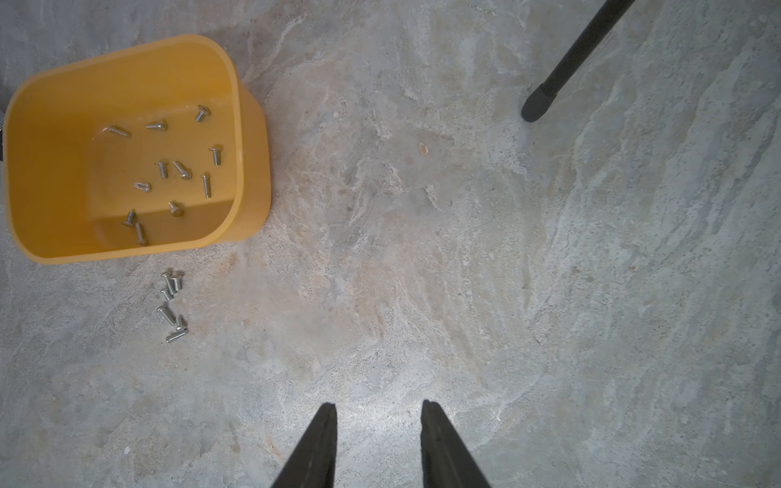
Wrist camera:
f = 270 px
| lateral and vertical end effector move to the yellow plastic tub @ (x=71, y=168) | left 34cm, up 4cm |
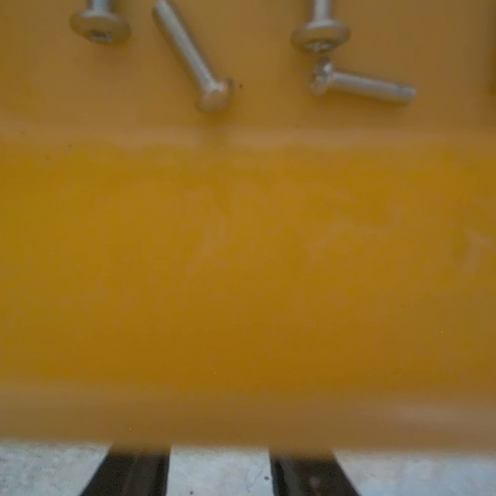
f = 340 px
| lateral and vertical end effector move to the screw @ (x=216, y=89) | left 0cm, up 8cm |
